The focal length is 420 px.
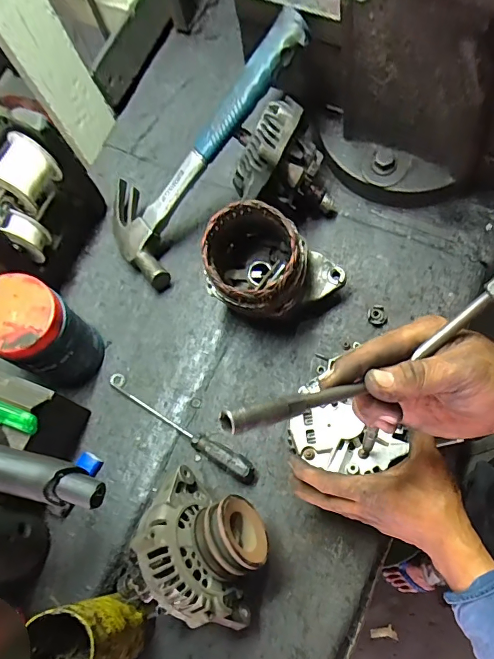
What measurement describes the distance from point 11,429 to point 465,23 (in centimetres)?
60.7

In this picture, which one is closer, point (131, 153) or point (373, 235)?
point (373, 235)

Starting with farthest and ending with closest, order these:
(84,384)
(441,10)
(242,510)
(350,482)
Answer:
(84,384) > (441,10) > (242,510) > (350,482)

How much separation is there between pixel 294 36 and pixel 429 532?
54.9cm

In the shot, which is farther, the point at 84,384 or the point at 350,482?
the point at 84,384

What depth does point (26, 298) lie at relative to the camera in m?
0.542

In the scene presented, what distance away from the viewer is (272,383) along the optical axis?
55.8 cm

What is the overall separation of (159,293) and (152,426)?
0.187 m

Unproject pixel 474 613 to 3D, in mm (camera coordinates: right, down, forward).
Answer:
(175, 219, 253)

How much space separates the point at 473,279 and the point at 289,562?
444 millimetres

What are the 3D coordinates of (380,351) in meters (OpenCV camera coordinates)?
(0.083, 0.016, 0.256)

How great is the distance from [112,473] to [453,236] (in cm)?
55.0

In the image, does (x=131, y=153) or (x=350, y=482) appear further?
(x=131, y=153)

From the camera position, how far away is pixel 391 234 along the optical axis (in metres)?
0.623

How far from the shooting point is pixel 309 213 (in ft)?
2.196

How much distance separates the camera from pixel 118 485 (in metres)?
0.531

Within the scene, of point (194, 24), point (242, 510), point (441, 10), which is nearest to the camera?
point (242, 510)

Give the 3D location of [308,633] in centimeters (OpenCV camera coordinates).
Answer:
(6.4, 35.1, 40.7)

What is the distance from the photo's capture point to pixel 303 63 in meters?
0.646

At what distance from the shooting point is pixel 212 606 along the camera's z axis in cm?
36.1

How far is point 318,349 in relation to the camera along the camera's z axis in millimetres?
566

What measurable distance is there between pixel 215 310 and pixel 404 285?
25.6 centimetres

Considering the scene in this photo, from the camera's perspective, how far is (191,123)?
798 millimetres
